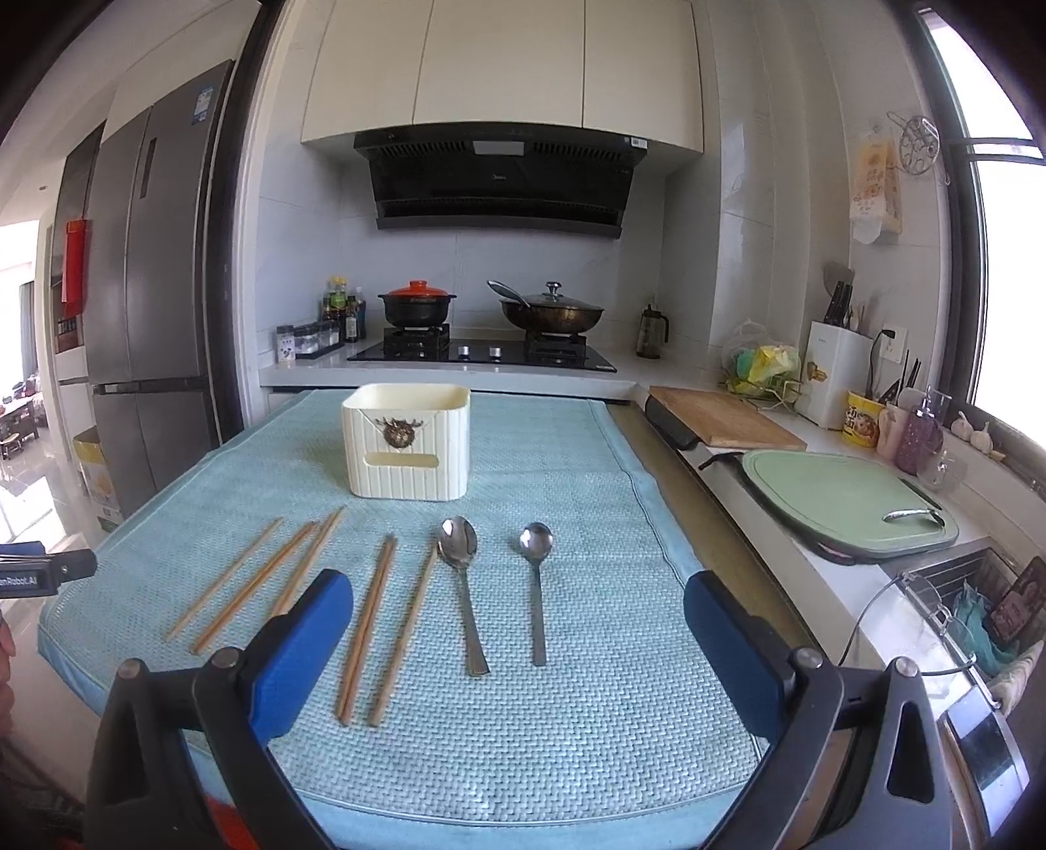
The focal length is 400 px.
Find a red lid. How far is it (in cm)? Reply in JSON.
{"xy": [419, 288], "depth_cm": 115.7}
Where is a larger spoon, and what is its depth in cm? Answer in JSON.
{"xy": [455, 538], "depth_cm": 42.0}
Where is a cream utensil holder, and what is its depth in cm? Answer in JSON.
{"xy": [404, 432], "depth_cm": 47.6}
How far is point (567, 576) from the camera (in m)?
0.396
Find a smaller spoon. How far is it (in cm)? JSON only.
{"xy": [535, 541], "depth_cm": 42.4}
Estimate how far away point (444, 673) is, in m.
0.278
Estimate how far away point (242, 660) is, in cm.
6.4
